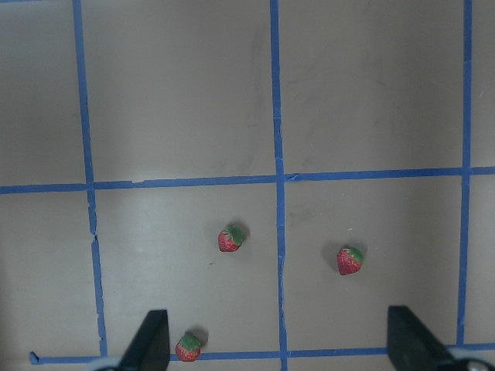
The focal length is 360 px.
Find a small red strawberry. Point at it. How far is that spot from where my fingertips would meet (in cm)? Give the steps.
Where the fingertips would meet: pixel (275, 315), depth: about 16.0 cm
Small red strawberry: pixel (349, 256), depth: about 44.4 cm
Forward = object depth - fingertip depth = 44.4 - 16.0 = 28.4 cm
Right of the fingertips: about 11.3 cm
Down from the fingertips: about 2.9 cm
Distance = sqrt(forward^2 + right^2 + down^2) = sqrt(28.4^2 + 11.3^2 + 2.9^2) = 30.7 cm
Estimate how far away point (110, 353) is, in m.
0.480
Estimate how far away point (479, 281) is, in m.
0.470
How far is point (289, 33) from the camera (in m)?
0.442
